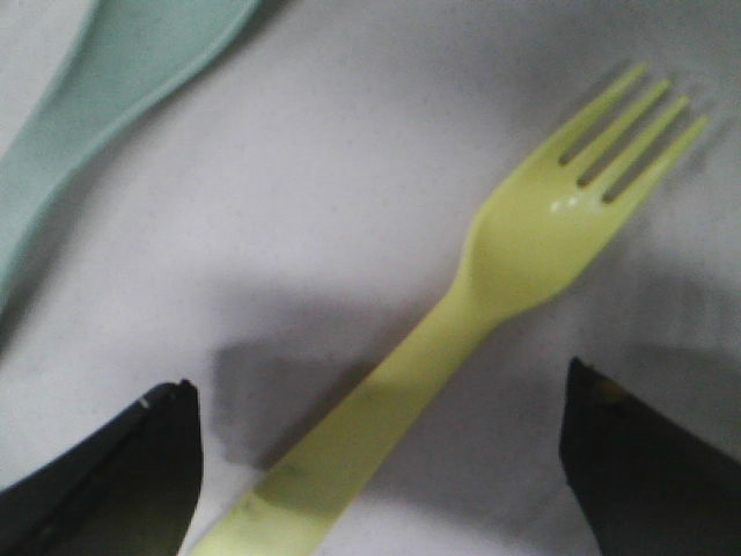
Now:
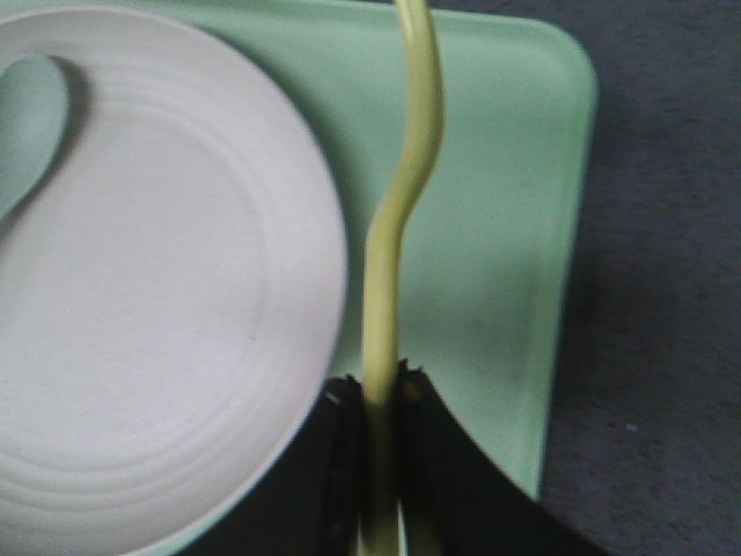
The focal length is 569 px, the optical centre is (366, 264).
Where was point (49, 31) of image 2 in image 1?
out of view
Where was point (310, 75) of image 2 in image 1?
out of view
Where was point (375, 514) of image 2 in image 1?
on the gripper
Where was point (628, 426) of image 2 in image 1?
out of view
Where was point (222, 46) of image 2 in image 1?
out of view
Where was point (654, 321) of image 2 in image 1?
out of view
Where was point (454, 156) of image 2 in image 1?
out of view
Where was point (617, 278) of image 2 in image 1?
out of view
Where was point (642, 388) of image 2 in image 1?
out of view
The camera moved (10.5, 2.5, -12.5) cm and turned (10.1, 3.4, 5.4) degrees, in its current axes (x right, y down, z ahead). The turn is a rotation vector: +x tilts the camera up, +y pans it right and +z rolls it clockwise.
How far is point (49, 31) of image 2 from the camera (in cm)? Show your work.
Match in image 1: out of view, so can't triangulate
Estimated depth ≈ 26.4 cm
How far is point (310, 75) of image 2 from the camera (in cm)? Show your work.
Match in image 1: out of view, so can't triangulate
Estimated depth ≈ 26.4 cm
